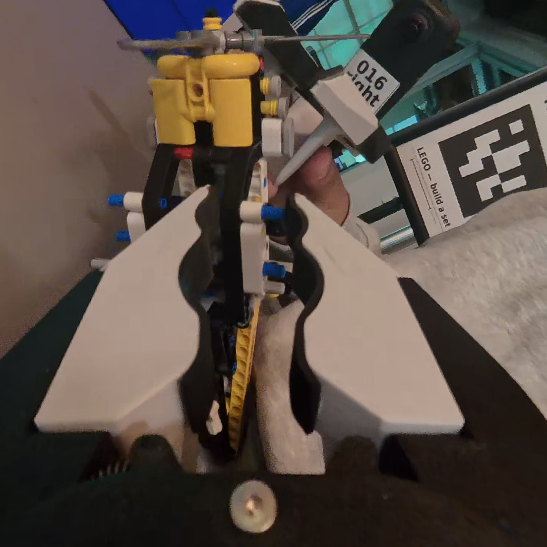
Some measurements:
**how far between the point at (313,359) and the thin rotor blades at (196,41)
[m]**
about 0.115 m

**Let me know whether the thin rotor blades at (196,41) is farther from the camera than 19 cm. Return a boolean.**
false

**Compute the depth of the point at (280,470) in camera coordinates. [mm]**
about 201 mm

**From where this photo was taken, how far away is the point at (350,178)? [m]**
about 3.140 m

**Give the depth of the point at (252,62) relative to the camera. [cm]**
about 13.1 cm

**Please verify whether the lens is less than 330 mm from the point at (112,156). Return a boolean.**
true

